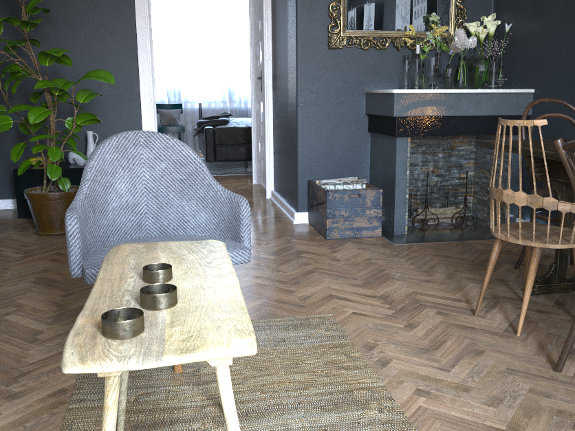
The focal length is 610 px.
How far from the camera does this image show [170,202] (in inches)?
94.6

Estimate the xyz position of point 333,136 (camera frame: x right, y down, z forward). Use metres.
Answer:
(0.34, -0.58, 4.49)

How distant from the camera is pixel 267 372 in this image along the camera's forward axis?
6.90 feet

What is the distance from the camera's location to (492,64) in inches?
164

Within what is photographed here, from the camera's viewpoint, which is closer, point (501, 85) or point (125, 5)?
point (501, 85)

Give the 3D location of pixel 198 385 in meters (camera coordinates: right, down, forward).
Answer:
(-0.29, 0.56, 2.02)

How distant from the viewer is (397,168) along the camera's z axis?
405cm

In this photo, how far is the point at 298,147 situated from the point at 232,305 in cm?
334

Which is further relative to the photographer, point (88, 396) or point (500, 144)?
point (500, 144)

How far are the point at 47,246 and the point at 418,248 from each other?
7.70 feet

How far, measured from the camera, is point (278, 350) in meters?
2.29

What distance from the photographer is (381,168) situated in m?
4.33

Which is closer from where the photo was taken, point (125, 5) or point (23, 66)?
point (23, 66)

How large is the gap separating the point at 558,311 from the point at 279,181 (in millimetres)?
3003

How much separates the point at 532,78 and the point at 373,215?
1.42m

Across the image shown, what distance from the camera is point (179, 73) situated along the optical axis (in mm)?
9644

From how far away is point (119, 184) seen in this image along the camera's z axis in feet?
7.58

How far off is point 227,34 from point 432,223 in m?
6.34

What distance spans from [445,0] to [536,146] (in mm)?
2232

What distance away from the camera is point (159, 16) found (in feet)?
31.0

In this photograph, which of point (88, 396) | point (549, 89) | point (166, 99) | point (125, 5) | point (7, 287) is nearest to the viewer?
point (88, 396)

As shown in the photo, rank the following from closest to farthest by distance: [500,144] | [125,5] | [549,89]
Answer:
[500,144] < [549,89] < [125,5]

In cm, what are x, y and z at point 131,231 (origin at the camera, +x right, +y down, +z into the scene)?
(-60, 6, 236)
